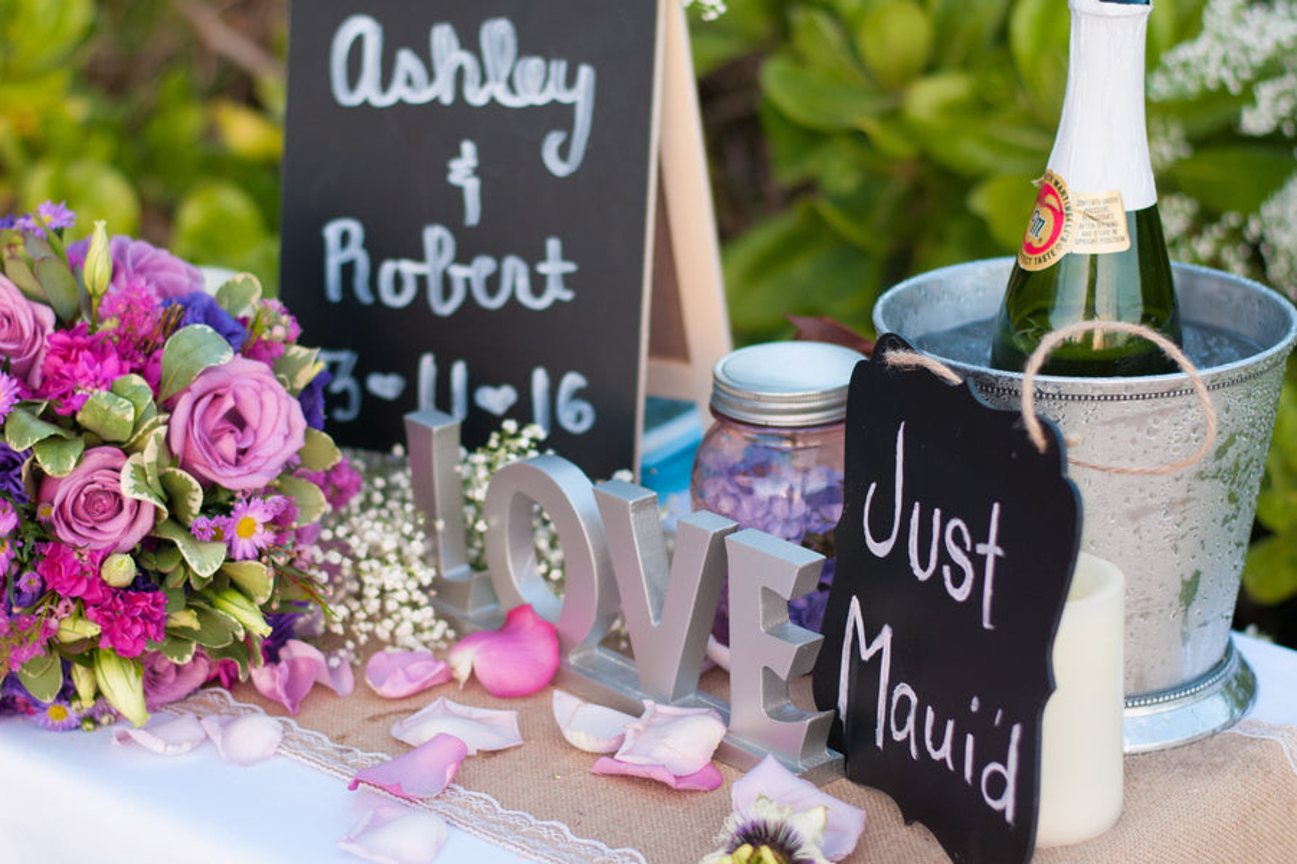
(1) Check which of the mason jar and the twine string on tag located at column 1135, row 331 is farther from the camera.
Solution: The mason jar.
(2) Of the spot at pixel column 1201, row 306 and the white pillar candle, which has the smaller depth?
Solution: The white pillar candle.
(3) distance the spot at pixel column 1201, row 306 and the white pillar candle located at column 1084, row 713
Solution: 0.275m.
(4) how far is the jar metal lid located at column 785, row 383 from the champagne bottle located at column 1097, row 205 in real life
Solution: 0.185m.
